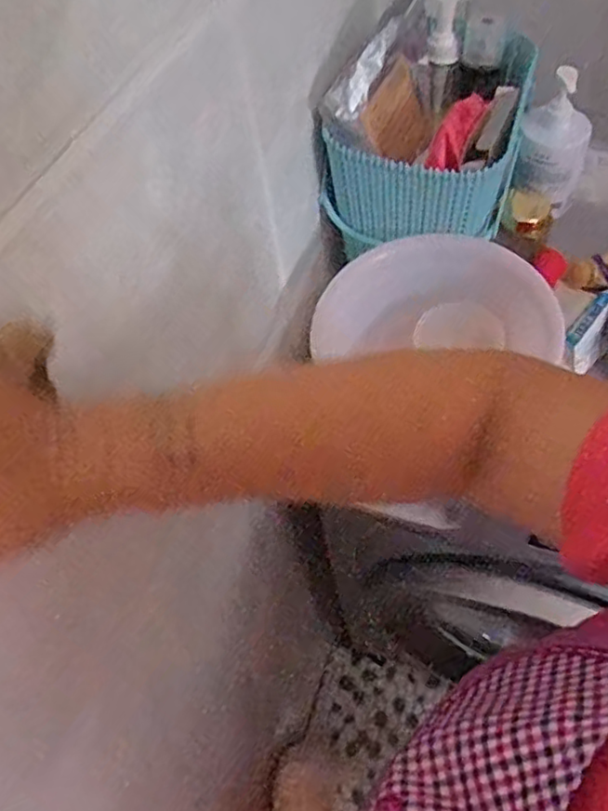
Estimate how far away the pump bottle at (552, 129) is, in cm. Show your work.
Endpoints: (573, 67), (539, 194)
Actual span ~ 15.4 cm
Span in pixels = sqrt((573 - 539)**2 + (194 - 67)**2) = 131 px
Focal length ~ 650 px
Depth = focal length * actual span / span in pixels = 650 * 15.4 / 131 = 76.4 cm
